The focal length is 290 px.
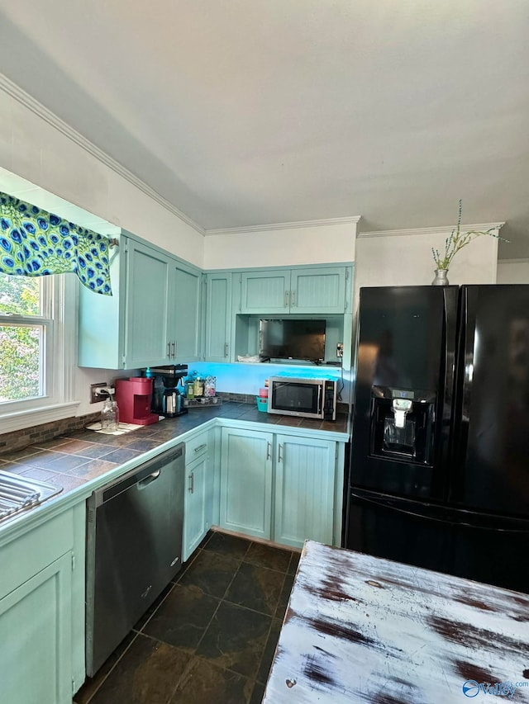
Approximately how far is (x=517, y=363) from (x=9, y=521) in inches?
87.4

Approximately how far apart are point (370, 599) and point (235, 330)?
2077 millimetres

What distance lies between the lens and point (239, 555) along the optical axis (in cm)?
205

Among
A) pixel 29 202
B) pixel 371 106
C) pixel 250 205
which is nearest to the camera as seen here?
pixel 371 106

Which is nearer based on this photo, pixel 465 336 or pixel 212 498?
pixel 465 336

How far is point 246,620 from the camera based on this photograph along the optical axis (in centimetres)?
158

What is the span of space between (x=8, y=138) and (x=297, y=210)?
64.9 inches

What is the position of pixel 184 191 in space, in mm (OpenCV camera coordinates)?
(-539, -1090, 1962)

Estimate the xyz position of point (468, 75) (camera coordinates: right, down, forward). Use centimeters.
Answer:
(75, -102, 107)

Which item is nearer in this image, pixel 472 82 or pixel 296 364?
pixel 472 82

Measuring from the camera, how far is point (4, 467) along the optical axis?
132 centimetres

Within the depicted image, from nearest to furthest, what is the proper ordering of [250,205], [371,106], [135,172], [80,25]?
[80,25] → [371,106] → [135,172] → [250,205]

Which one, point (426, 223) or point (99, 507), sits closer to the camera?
point (99, 507)

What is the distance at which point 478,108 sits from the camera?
121 cm

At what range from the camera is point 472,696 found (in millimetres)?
517

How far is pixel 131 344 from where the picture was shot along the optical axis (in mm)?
1856

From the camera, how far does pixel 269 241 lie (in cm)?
249

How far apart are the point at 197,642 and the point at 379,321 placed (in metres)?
1.92

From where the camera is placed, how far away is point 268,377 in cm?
272

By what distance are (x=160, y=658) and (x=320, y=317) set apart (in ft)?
7.58

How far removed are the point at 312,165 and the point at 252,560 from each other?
100 inches

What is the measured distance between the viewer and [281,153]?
5.02 feet

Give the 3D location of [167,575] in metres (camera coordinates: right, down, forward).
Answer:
(-0.57, 1.31, 1.70)
